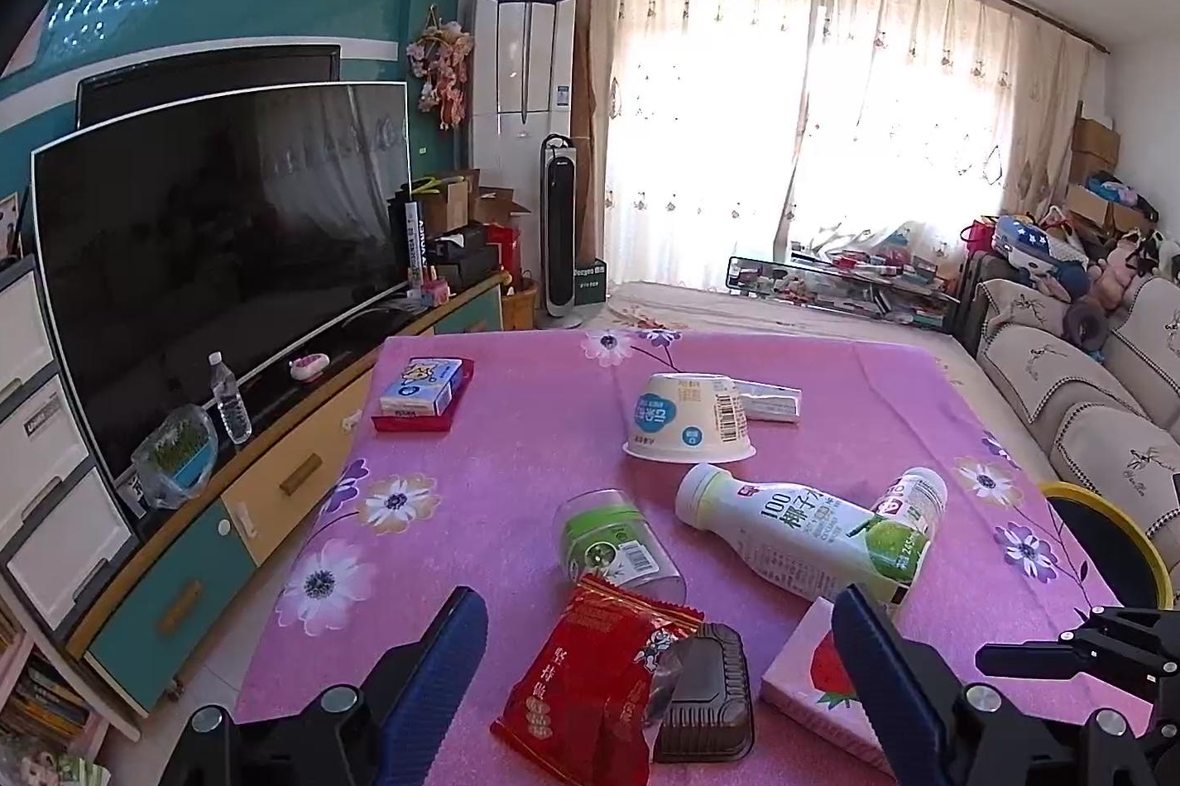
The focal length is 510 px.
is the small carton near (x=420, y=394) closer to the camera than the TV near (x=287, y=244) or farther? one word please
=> closer
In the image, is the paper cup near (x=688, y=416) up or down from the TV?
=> down
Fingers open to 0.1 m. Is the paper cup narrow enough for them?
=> yes
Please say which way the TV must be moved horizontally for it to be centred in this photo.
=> right
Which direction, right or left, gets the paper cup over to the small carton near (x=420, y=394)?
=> left
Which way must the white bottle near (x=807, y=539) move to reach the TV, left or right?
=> left
